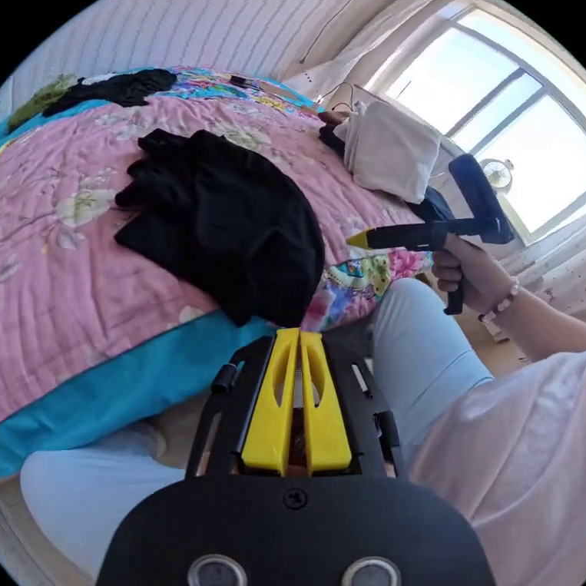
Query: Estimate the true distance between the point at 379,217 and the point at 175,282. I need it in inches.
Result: ~24 in
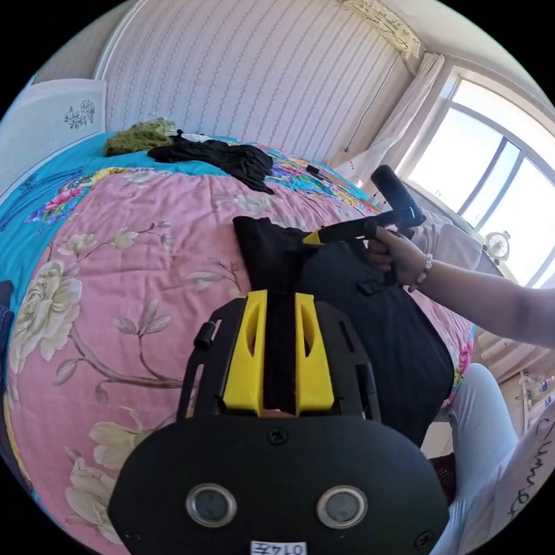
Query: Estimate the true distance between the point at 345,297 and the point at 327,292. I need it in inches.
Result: ~2 in
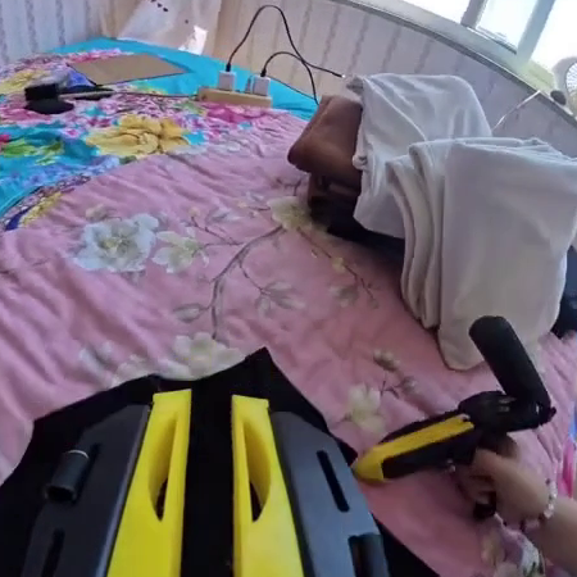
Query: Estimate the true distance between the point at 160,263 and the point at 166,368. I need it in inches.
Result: ~7 in
